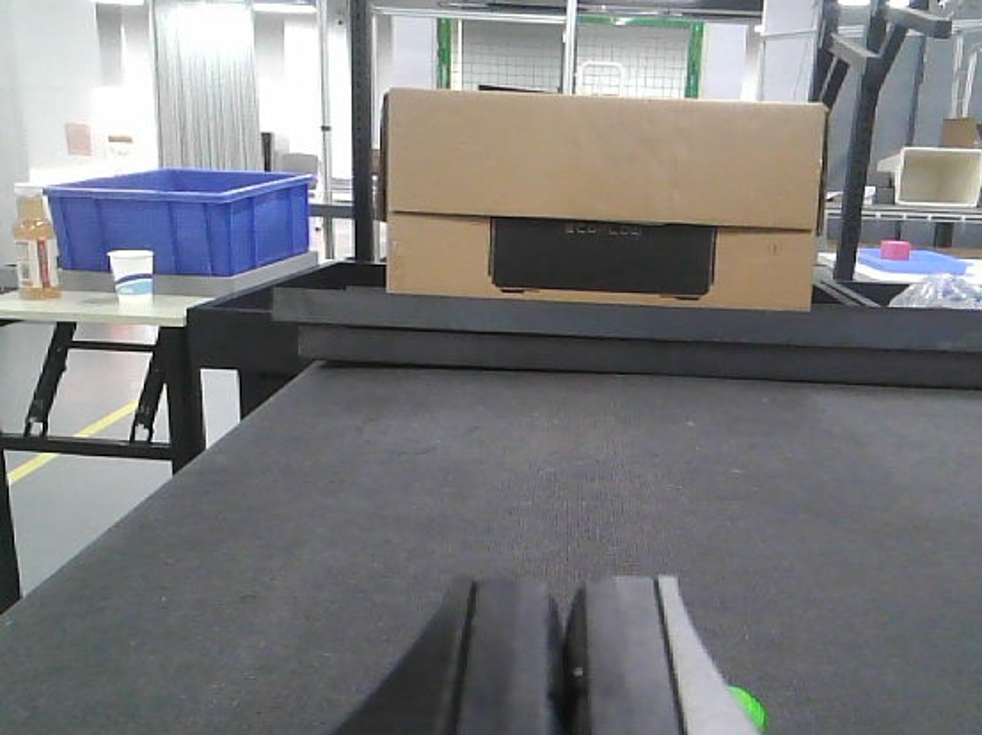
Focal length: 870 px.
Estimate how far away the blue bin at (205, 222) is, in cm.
159.1
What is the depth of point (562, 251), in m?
0.929
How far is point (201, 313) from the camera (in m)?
1.302
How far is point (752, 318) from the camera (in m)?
0.916
